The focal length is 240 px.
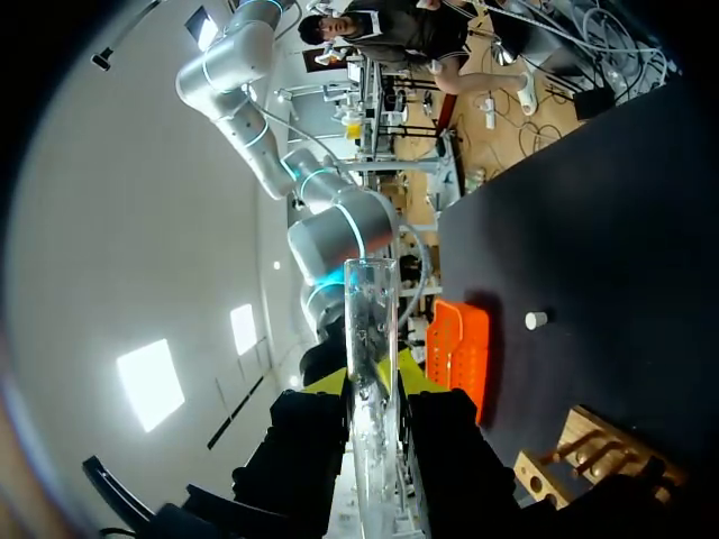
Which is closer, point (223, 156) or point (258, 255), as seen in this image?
point (223, 156)

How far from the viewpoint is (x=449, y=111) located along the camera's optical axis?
177.3 centimetres

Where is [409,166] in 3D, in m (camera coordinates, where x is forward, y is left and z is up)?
(2.208, -0.383, 1.162)

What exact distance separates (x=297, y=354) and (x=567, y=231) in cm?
547.8

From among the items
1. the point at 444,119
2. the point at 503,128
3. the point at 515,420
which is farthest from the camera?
the point at 444,119

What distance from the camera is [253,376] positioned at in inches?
115.52

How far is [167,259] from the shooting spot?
60.14 inches

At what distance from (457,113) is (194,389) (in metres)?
3.562

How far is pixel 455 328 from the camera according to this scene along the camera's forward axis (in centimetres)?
52.6

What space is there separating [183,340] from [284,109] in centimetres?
576.9

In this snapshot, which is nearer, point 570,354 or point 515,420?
point 570,354

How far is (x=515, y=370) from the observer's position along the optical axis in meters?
0.319

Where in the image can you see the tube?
(369, 327)

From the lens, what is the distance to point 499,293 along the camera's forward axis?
372 millimetres

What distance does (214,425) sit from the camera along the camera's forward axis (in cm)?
173.4

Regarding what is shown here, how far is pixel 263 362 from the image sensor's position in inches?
134.67

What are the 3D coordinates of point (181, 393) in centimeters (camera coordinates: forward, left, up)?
(138.2, 162.8, -96.3)

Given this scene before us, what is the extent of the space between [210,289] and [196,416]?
54.77 inches
